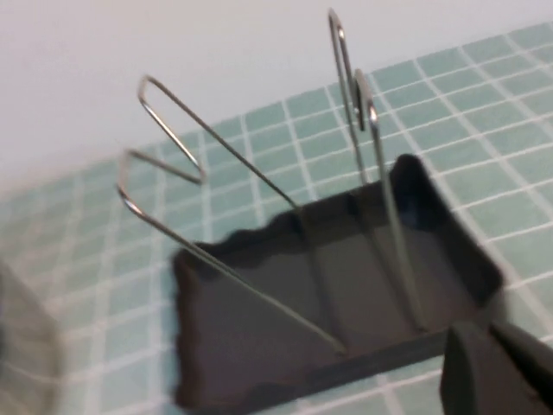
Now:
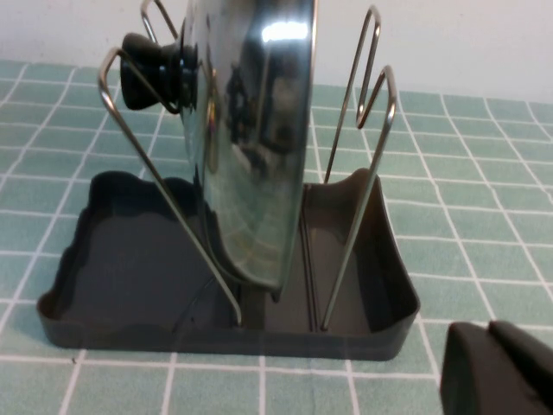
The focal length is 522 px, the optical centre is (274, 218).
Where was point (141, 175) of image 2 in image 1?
[209, 239]
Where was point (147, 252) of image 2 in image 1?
[240, 310]
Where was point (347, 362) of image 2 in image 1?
hidden
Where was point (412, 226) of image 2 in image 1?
[475, 191]
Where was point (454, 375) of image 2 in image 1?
on the gripper
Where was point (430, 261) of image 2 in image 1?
[506, 220]
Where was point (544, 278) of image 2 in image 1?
out of view
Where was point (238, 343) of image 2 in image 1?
[351, 369]
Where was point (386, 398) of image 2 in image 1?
hidden
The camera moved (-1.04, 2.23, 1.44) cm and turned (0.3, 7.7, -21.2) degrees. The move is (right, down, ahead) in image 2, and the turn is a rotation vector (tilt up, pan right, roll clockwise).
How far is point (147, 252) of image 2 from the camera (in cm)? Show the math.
In image 1: (240, 310)
Lens distortion: small
With the camera's turn undone = (240, 310) rotated by (-0.3, -7.7, 21.2) degrees = (138, 283)
Parallax in y = 283 - 252 = 31 px
Pixels from centre = 283 - 218 = 65 px
Depth = (focal length * move down - pixels from centre * move ahead) / parallax = (522 * 2.23 - 65 * 1.44) / 31 = (1164.06 - 93.6) / 31 = 1070.46 / 31 = 34.5 cm
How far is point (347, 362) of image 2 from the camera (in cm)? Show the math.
In image 1: hidden, so can't triangulate
Depth by eye ~ 30.4 cm
